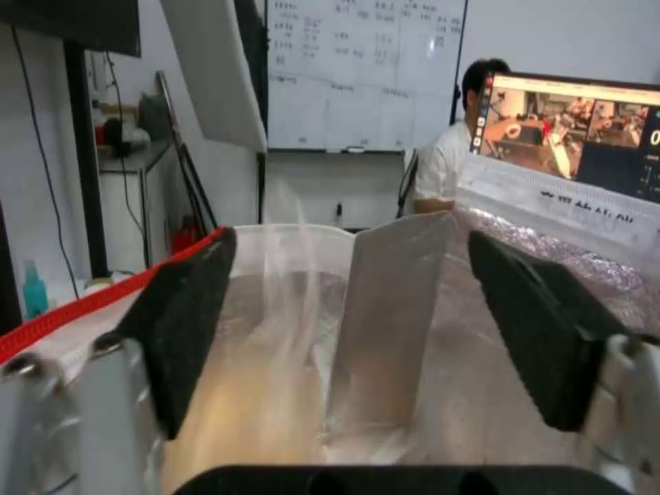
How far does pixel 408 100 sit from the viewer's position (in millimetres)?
2912

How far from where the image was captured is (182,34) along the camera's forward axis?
154.4 cm

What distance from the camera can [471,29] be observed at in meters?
2.88

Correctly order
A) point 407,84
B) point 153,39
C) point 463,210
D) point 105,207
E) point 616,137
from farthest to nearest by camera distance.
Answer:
point 407,84, point 153,39, point 105,207, point 616,137, point 463,210

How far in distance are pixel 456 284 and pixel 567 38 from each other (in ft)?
12.47

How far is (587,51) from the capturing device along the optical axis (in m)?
3.17

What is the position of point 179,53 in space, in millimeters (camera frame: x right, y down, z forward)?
(-743, -700, 1628)

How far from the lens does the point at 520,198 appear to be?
24.3cm

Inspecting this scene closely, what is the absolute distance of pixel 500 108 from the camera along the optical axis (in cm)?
118.0

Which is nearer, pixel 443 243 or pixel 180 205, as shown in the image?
pixel 443 243

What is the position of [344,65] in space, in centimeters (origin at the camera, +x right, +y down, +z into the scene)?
(10.6, -106.6, 266.1)

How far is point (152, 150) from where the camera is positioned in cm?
199.6

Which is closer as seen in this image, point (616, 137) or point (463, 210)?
point (463, 210)

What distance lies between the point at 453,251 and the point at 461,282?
0.02 m

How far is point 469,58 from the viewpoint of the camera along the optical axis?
115.60 inches

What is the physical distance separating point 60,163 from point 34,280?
1.248 feet

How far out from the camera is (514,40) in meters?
2.99

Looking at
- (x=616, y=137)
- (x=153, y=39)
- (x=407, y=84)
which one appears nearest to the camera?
(x=616, y=137)

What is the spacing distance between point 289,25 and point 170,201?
51.44 inches

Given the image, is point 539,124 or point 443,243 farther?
point 539,124

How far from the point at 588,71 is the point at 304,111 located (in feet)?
9.19

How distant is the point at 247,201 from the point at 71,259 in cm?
183.2

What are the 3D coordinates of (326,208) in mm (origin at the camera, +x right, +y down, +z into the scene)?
(-48, -250, 3100)
